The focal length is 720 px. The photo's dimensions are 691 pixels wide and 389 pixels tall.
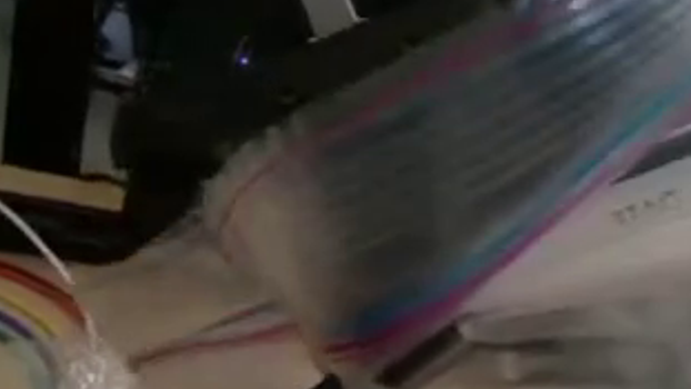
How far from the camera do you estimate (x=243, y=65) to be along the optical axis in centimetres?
15.2

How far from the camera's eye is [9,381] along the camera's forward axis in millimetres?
450

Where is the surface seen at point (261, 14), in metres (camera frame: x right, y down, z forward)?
(-0.016, -0.036, 0.158)

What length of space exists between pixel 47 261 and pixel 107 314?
0.301 ft

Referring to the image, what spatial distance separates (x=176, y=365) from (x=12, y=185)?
0.312 metres

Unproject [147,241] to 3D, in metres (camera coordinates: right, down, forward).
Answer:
(-0.164, 0.042, 0.651)

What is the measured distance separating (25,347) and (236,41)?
391 mm

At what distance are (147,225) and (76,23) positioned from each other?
0.401 meters

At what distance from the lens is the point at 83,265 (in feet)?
2.011

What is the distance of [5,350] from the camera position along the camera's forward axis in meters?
0.478

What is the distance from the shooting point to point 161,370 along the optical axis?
486mm

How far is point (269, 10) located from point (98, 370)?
1.224ft

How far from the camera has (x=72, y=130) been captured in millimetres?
951

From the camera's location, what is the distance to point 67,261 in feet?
2.018

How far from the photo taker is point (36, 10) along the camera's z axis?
3.088 feet

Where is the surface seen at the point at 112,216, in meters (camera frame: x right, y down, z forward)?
(-0.197, 0.022, 0.668)

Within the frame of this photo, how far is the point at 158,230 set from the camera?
2.124 feet
